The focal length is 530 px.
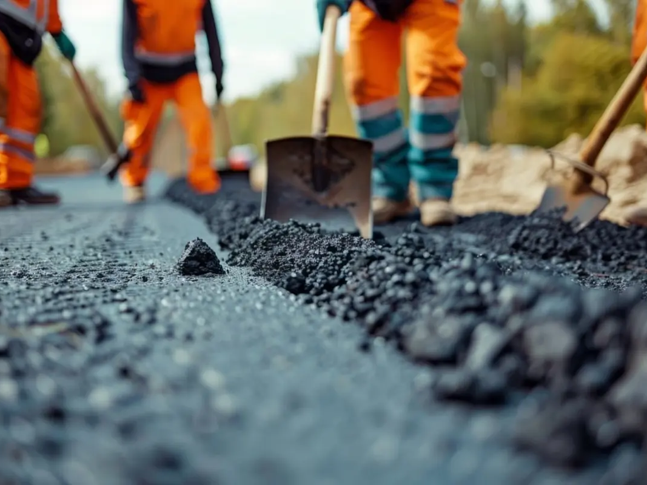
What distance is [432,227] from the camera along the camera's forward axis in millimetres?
2647

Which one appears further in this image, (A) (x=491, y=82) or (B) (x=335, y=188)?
(A) (x=491, y=82)

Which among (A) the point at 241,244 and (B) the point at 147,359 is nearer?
(B) the point at 147,359

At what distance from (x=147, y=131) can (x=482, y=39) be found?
9125 millimetres

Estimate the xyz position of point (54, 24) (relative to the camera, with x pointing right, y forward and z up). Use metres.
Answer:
(-1.88, 3.70, 1.52)

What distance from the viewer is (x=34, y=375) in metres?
0.76

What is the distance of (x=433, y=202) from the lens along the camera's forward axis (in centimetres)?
269

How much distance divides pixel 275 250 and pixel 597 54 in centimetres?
591

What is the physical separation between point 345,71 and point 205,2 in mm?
2153

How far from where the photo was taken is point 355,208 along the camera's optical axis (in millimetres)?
2210

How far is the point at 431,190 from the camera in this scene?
8.89 ft

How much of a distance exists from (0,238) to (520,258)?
2053mm

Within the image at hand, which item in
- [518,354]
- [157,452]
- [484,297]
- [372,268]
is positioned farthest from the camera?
[372,268]

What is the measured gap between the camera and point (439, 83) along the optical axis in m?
2.51

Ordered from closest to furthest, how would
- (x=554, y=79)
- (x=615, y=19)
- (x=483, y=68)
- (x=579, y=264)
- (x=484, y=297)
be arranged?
(x=484, y=297) < (x=579, y=264) < (x=615, y=19) < (x=554, y=79) < (x=483, y=68)

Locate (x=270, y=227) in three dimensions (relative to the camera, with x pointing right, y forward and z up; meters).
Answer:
(-0.17, 1.77, 0.05)

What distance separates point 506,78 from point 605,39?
4.70 m

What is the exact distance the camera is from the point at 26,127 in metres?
3.56

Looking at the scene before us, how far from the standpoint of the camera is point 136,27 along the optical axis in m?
4.07

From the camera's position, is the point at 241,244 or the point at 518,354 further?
the point at 241,244

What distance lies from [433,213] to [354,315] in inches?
66.3

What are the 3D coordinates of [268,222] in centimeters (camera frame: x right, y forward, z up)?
(-19, 187, 7)

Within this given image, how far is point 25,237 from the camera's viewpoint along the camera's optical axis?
2214 mm
